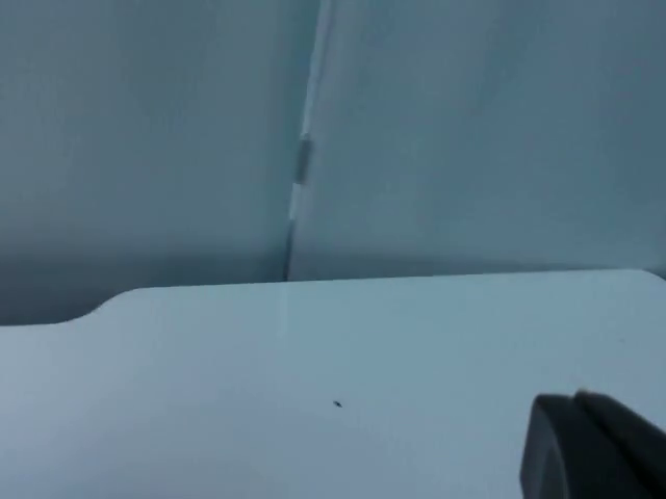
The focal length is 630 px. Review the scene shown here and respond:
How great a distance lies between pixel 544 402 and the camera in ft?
0.372

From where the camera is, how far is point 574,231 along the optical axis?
1.852 feet

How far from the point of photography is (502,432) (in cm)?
47.8

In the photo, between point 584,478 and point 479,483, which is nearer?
point 584,478

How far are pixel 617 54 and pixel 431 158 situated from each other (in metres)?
0.140

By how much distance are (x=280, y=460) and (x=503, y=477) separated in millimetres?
159

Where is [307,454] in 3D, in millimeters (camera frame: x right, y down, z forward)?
(-17, 133, 450)

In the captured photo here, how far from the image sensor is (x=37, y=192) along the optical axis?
47.4 cm

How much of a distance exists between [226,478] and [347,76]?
28.2 centimetres

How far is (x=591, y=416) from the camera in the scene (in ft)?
0.351

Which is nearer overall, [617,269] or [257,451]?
[257,451]

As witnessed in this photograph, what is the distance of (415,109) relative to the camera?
0.444m

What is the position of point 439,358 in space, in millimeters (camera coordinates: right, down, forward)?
(87, 73, 513)

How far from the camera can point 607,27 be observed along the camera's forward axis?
0.403 metres

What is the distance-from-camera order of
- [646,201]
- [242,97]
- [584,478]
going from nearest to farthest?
[584,478] → [242,97] → [646,201]

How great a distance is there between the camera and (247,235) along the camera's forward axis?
53.6 centimetres

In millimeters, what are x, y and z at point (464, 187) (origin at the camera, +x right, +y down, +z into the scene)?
(107, -64, 511)

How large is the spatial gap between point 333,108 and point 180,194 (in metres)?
0.140

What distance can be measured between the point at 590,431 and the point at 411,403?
0.391 metres

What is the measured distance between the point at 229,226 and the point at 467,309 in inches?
8.45

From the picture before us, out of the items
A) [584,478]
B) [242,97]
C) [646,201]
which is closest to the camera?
[584,478]

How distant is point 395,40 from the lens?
39.9cm
